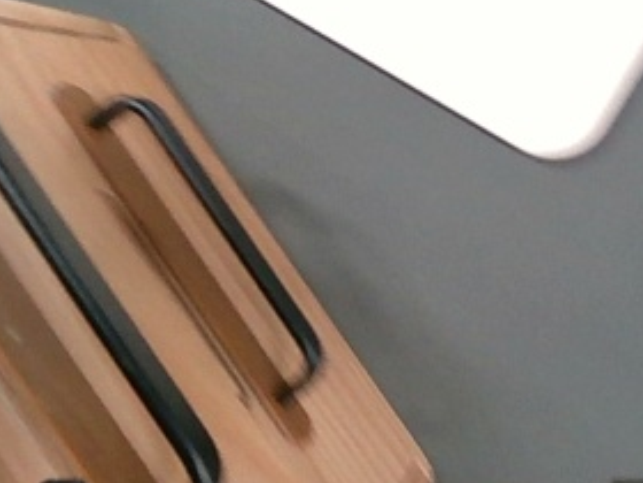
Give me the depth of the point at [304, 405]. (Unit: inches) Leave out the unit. 18
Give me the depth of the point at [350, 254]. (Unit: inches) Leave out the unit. 22
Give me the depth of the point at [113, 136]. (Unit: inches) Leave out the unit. 17
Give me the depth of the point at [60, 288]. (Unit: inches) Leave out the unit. 13
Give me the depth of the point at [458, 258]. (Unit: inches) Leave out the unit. 21
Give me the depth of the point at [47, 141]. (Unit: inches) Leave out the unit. 15
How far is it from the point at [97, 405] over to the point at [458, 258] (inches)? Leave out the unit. 11
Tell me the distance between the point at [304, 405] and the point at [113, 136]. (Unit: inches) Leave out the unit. 6
